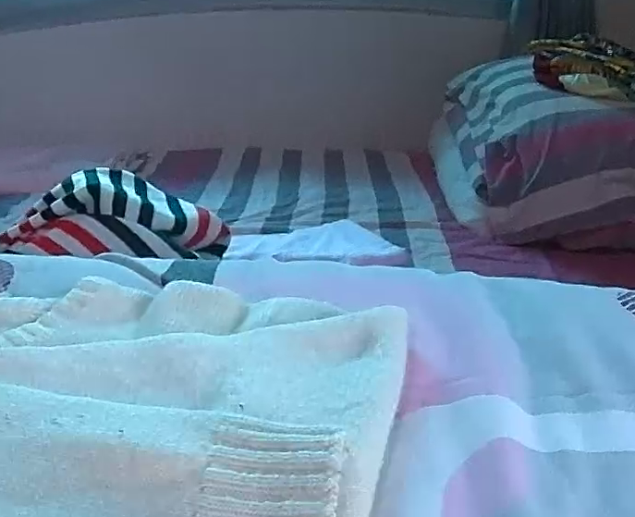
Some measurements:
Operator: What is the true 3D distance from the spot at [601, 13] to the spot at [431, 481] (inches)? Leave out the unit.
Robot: 69.4
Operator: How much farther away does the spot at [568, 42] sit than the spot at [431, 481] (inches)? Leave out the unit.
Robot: 48.1
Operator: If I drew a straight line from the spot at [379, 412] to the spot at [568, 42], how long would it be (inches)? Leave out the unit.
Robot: 56.1
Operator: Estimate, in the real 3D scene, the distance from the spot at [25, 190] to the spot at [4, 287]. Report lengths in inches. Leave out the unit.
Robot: 49.8
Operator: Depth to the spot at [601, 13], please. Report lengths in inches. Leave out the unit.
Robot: 64.1
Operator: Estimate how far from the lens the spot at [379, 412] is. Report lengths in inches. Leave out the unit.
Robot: 8.3
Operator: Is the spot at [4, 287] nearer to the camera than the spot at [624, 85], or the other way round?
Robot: spot at [4, 287]
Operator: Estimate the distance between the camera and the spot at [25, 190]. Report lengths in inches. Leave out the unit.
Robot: 57.8
